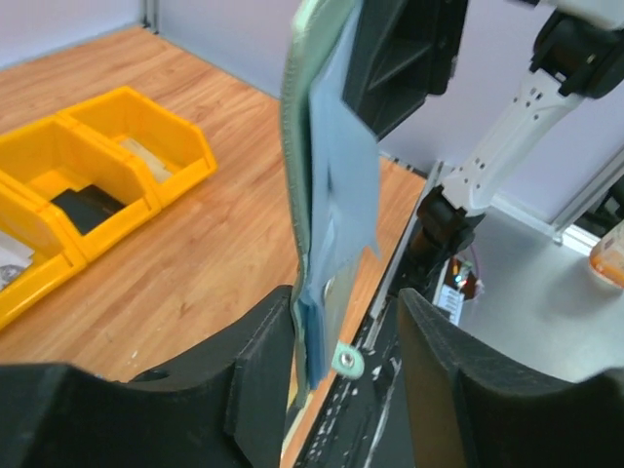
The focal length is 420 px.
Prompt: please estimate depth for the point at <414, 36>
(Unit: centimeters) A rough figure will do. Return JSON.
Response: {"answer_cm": 17}

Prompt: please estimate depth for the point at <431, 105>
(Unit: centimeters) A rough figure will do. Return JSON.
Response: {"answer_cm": 84}

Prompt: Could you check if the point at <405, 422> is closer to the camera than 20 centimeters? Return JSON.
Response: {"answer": true}

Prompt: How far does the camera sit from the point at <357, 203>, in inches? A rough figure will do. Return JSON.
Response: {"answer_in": 5}

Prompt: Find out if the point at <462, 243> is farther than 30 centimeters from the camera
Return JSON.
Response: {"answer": true}

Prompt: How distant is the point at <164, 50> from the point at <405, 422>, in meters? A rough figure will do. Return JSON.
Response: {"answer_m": 0.96}

